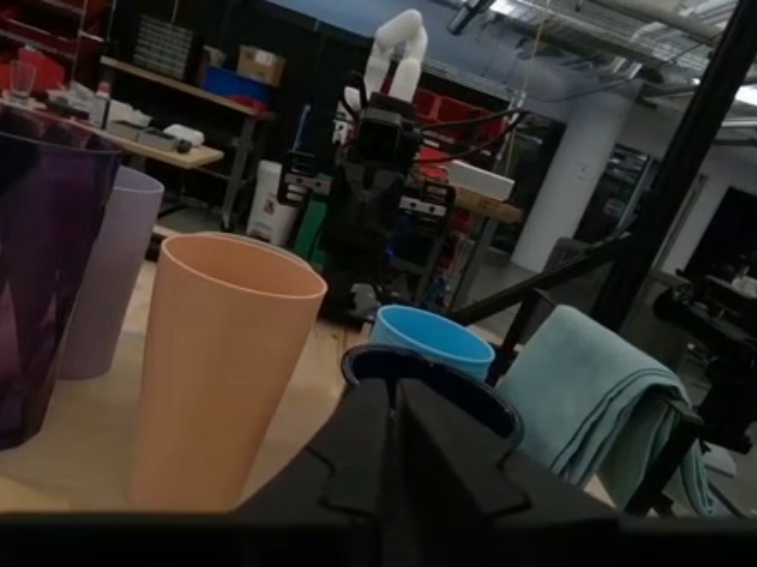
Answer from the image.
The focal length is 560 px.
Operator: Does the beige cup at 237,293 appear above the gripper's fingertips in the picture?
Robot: Yes.
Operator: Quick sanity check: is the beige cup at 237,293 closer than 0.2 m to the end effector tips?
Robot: yes
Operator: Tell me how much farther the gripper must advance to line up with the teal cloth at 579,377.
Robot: 0.18 m.
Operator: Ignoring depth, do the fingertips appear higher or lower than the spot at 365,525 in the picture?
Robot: Higher.
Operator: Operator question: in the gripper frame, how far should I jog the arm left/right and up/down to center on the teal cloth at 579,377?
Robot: 0.12 m to the right; 0.08 m down.
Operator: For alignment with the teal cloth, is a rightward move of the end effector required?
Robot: yes
